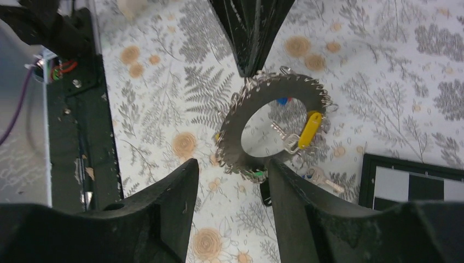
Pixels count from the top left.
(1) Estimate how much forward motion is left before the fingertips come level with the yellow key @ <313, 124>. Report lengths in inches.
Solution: 4.1
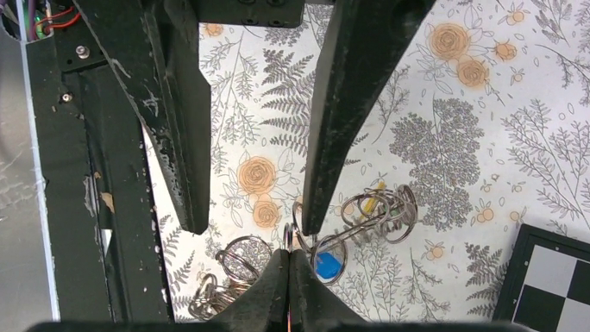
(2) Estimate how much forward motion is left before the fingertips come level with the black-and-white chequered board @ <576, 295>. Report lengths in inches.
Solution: 2.6
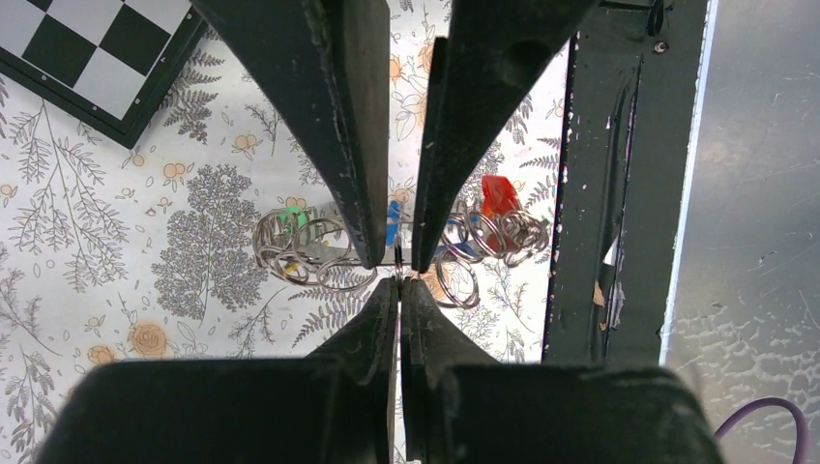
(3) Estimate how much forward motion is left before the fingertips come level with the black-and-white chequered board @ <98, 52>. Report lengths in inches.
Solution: 8.0
